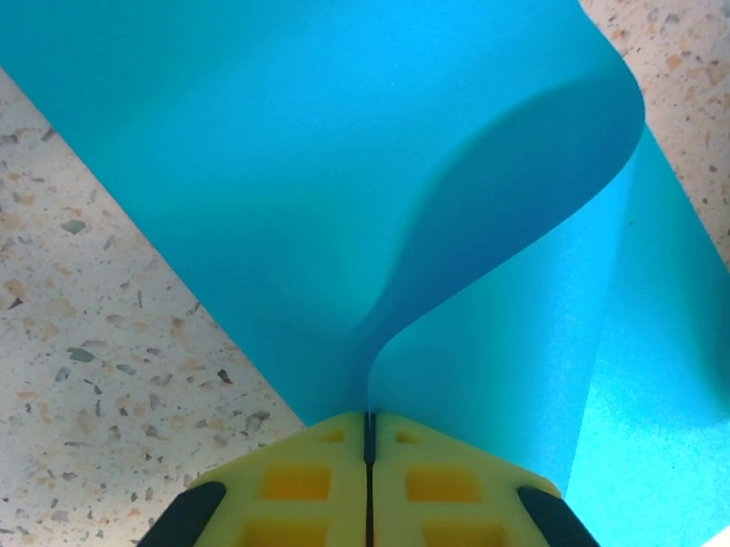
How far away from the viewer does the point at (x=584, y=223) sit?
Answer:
92 mm
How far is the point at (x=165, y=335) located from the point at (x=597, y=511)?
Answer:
108 mm
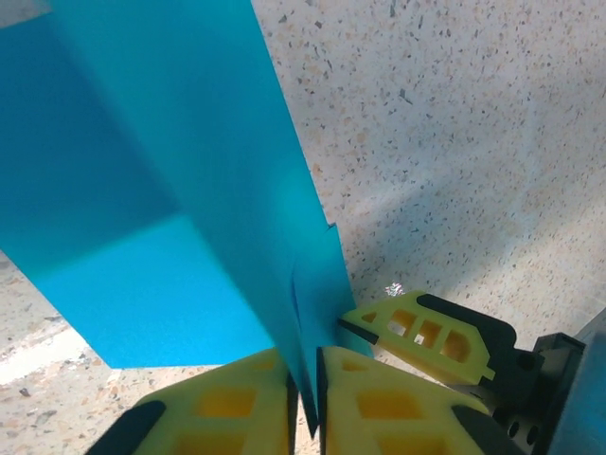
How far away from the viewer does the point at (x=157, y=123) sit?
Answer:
99 mm
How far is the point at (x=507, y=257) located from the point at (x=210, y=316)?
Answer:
210 mm
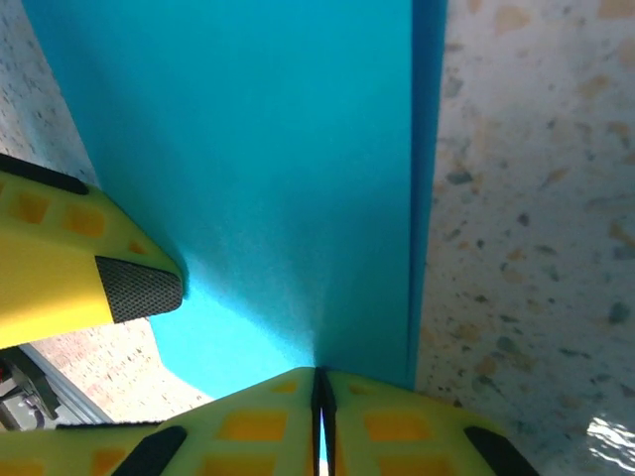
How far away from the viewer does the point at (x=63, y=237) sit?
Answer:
93 mm
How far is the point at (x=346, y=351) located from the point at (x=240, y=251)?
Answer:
32 mm
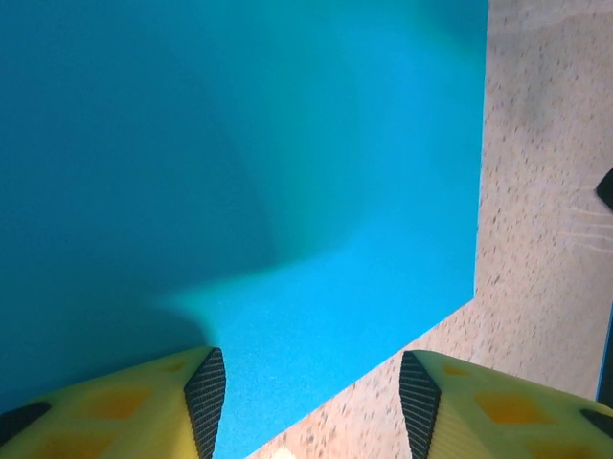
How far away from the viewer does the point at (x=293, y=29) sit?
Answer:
95 mm
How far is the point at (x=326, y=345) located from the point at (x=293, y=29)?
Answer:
93 mm
